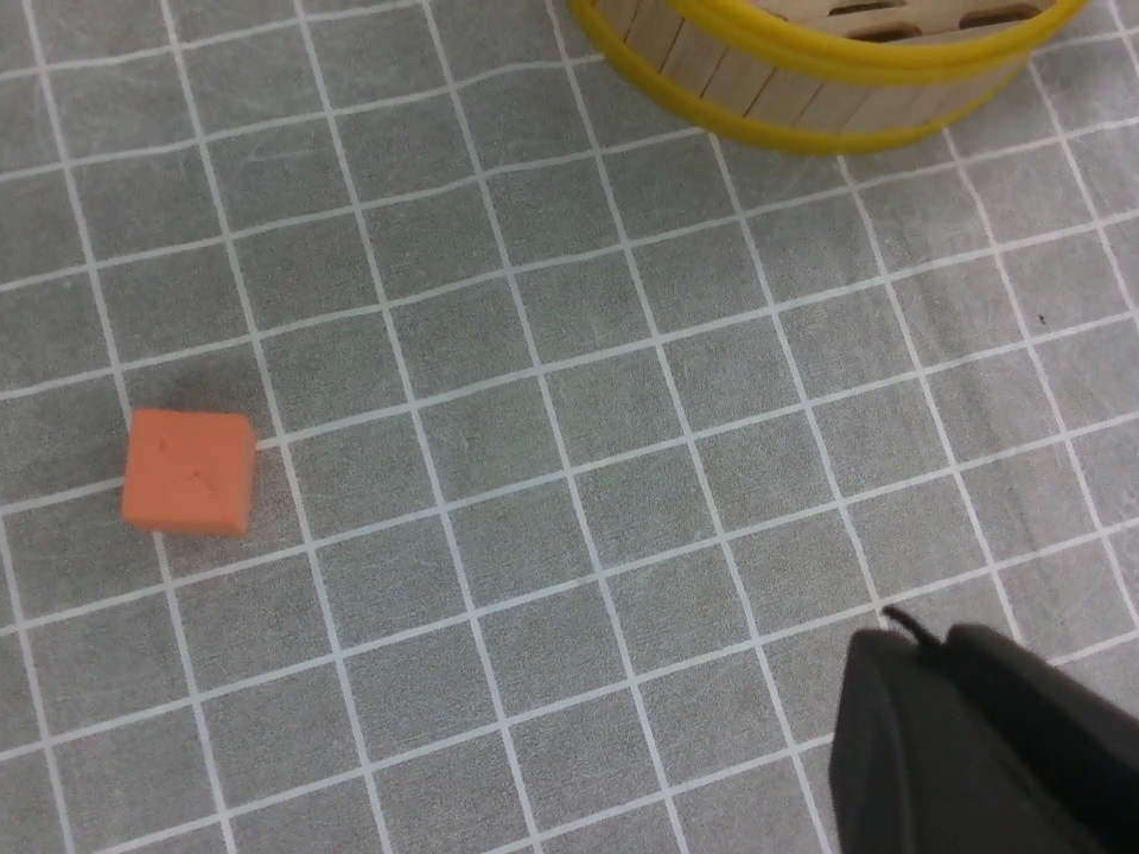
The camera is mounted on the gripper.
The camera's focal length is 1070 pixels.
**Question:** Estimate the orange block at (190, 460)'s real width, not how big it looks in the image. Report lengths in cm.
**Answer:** Approx. 4.0cm.

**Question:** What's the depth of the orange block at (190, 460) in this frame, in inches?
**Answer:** Approx. 13.9in.

